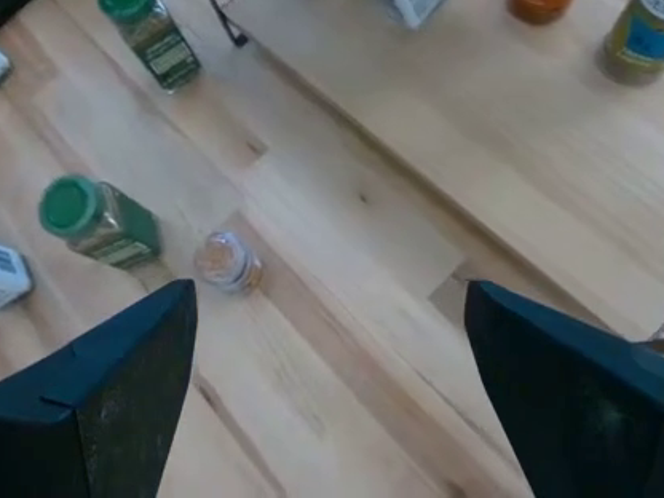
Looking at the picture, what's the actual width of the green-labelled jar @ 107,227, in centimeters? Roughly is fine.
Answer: That'd be about 5 centimeters.
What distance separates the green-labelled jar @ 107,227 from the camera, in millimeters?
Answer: Approximately 360 millimeters.
